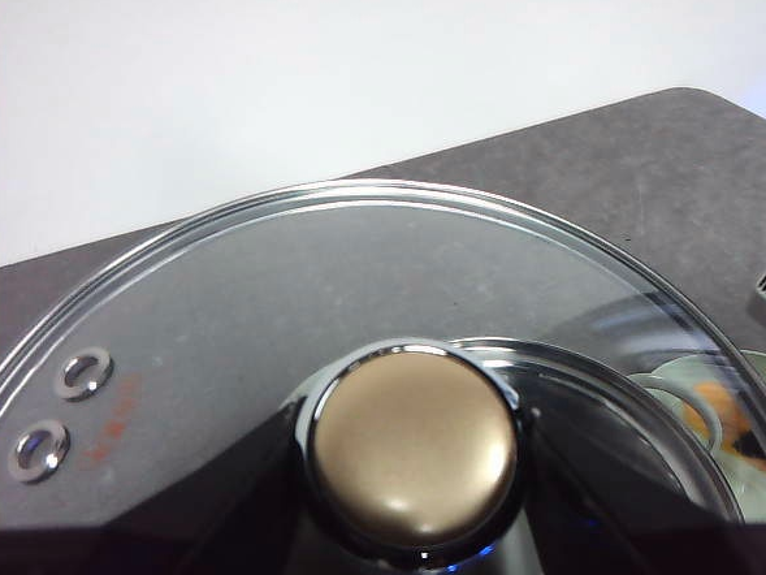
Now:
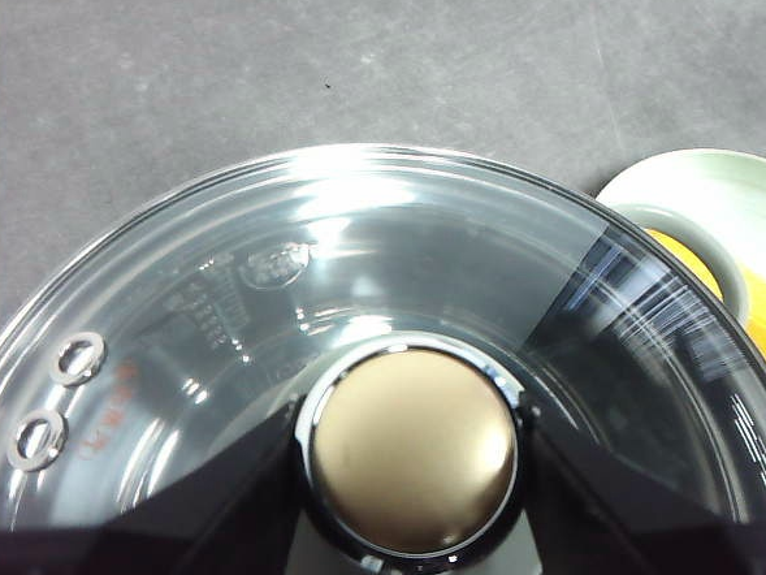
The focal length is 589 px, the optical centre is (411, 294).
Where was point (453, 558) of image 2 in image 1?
moved
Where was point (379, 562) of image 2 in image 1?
moved
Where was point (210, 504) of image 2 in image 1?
on the gripper
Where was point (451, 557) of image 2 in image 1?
moved
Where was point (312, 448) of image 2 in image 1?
moved
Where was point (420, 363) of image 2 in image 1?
moved
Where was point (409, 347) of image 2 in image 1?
moved
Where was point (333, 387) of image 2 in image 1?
moved
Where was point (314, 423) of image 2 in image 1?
moved
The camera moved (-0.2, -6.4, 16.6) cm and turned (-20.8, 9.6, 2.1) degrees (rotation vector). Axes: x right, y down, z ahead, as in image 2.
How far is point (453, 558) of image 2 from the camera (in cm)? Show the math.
Same point in image 1: it moved, so can't triangulate
Estimated depth ≈ 10.2 cm
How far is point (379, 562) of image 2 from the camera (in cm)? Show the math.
Same point in image 1: it moved, so can't triangulate
Estimated depth ≈ 10.2 cm
